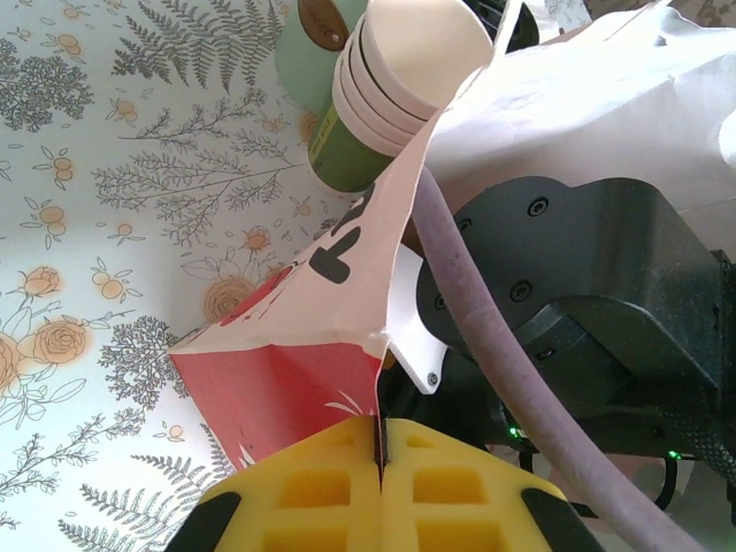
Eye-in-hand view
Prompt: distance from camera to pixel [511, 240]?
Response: 12.4 cm

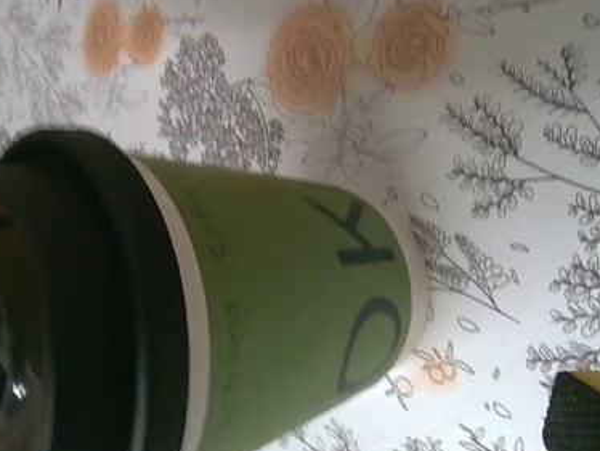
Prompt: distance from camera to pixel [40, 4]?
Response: 36.4 cm

